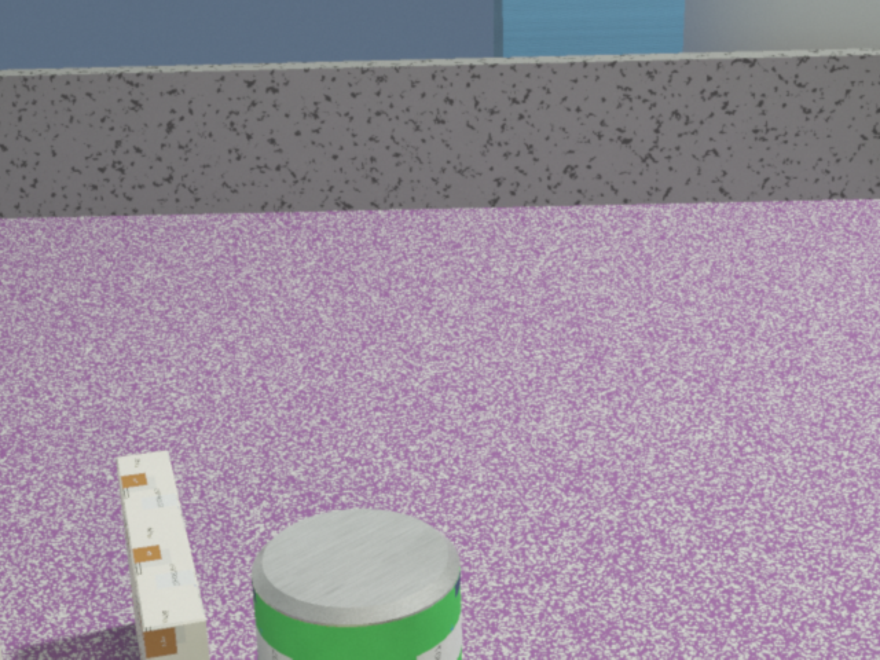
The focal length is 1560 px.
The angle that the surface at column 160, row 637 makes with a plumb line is 0°.
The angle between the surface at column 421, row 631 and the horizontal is 90°.
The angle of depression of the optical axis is 23°.
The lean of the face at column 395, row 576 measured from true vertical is 90°.
